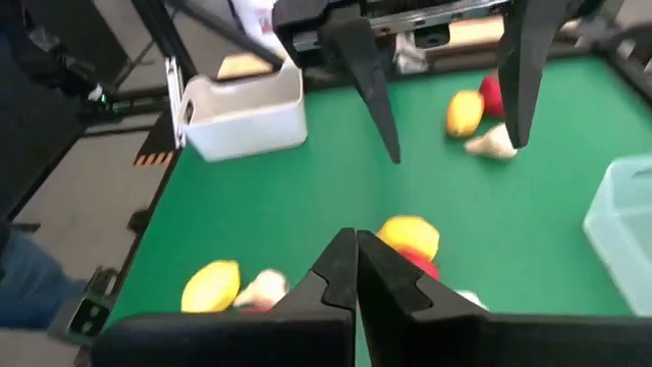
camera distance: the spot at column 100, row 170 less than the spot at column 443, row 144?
no

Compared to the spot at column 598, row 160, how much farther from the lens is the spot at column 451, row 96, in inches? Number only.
5.1

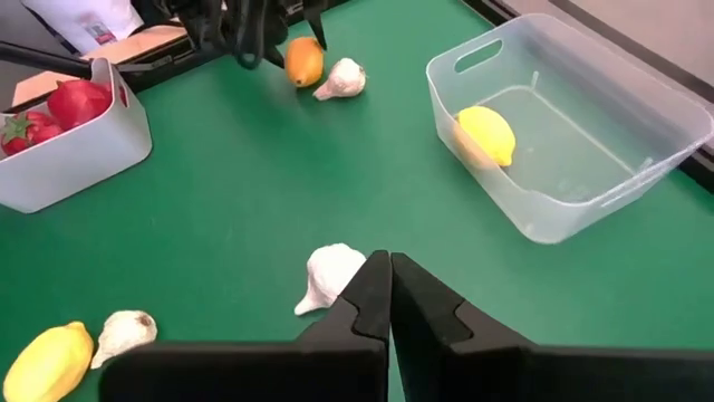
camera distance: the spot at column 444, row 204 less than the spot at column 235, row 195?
yes

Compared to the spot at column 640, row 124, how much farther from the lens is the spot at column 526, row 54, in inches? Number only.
2.9

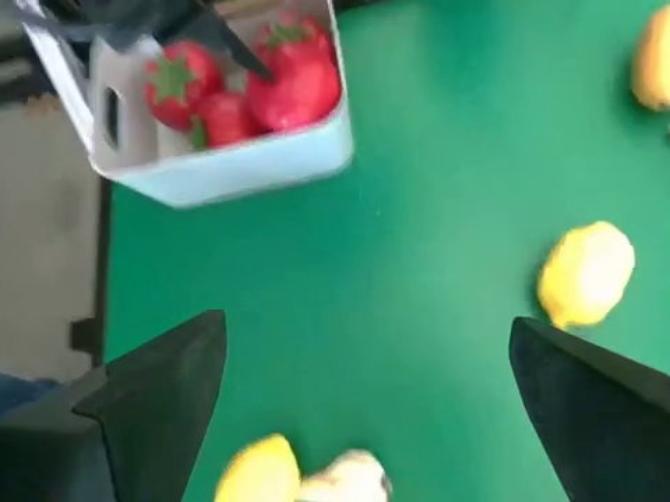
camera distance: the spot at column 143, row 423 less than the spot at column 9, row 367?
yes

